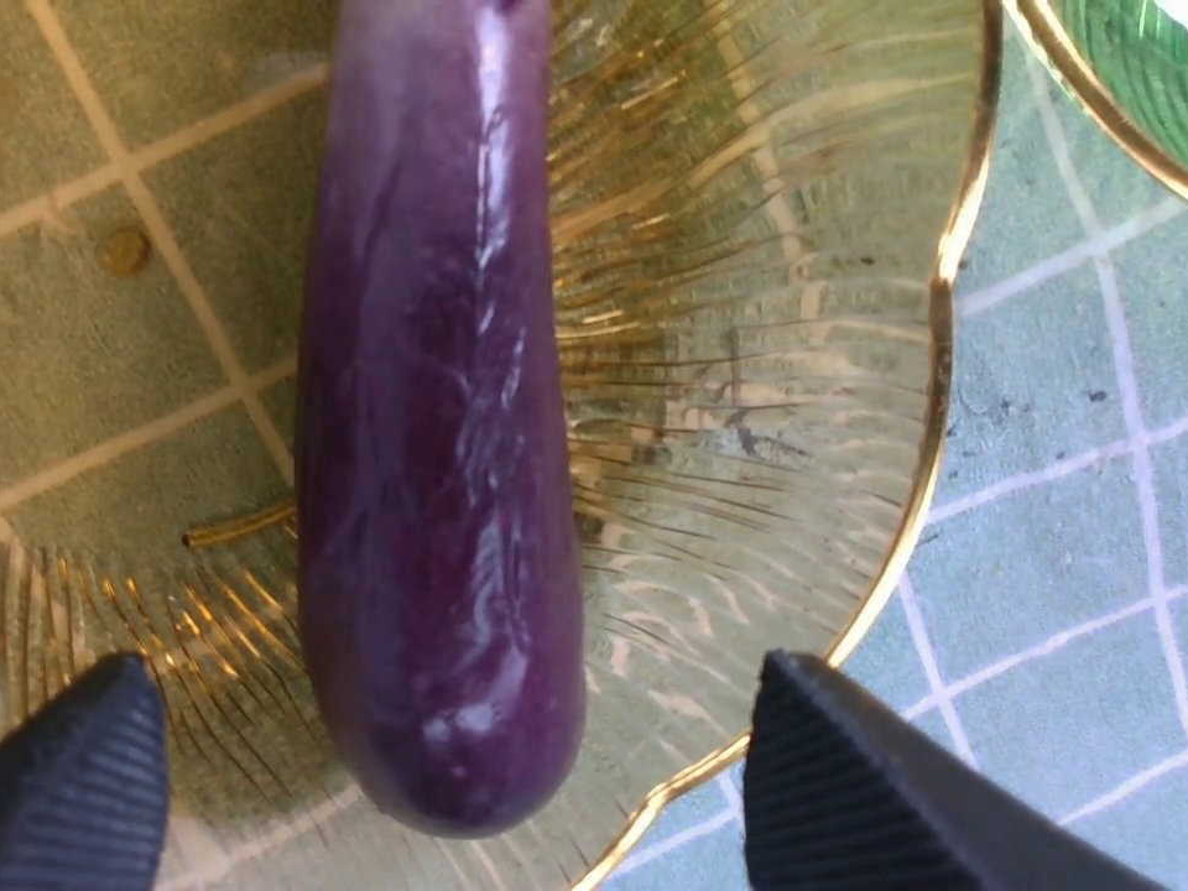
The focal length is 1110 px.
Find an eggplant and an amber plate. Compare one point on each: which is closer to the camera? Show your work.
Eggplant: pixel (436, 524), depth ≈ 14.8 cm
Amber plate: pixel (776, 121), depth ≈ 17.2 cm
Comparison: 14.8 < 17.2
Closer: eggplant
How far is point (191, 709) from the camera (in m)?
0.196
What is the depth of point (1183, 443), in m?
0.216
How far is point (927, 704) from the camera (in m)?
0.225
